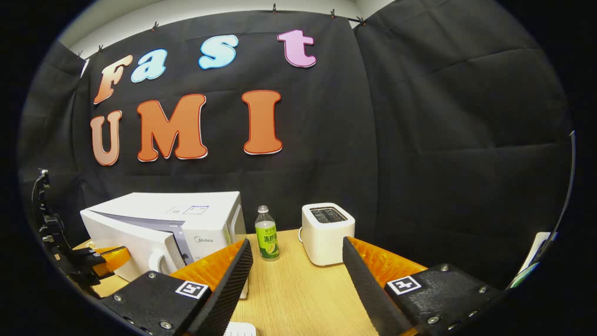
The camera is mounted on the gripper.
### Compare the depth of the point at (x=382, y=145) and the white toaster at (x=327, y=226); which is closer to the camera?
white toaster at (x=327, y=226)

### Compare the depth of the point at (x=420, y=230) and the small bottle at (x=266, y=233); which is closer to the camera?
small bottle at (x=266, y=233)

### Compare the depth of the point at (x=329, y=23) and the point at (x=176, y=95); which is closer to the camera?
point at (x=176, y=95)

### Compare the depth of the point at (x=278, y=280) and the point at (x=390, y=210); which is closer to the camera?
point at (x=278, y=280)

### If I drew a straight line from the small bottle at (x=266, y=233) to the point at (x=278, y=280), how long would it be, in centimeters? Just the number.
16.0

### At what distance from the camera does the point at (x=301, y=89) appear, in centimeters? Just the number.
78.0

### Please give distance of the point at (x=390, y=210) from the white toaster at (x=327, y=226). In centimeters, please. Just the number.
54.4

